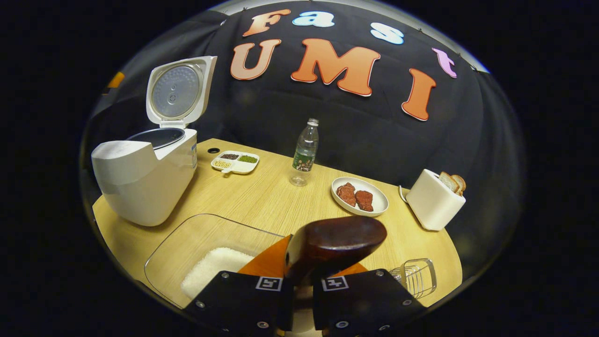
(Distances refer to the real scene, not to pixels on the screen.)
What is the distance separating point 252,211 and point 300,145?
0.25 m

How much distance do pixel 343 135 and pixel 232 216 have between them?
1.922 ft

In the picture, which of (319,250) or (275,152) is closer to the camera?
(319,250)

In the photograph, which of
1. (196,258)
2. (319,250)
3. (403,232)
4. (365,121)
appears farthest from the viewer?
(365,121)

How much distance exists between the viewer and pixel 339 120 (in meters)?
0.63

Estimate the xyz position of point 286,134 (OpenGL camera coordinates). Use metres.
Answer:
(-0.071, 0.213, -0.724)

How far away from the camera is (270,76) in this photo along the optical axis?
1.973ft

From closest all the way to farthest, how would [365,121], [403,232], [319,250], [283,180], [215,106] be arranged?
1. [319,250]
2. [403,232]
3. [283,180]
4. [365,121]
5. [215,106]

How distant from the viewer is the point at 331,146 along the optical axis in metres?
0.70

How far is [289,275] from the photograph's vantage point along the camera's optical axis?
0.222 feet

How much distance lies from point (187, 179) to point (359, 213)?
0.48 m

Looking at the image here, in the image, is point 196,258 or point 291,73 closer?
point 196,258

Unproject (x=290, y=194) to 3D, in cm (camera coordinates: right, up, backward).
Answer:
(-3.0, -7.7, -43.7)

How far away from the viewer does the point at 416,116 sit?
1.701ft

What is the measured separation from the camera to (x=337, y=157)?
0.71 m

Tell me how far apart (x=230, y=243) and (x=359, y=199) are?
38.2 centimetres

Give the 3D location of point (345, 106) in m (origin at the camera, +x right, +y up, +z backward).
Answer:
(0.201, 0.332, -0.594)

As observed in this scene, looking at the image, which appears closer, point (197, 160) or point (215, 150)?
point (197, 160)

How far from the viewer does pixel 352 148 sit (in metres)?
0.67

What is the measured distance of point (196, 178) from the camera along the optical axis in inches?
15.81

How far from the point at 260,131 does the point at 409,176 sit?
845 mm

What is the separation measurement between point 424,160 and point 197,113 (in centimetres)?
100.2

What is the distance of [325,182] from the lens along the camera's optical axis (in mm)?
543
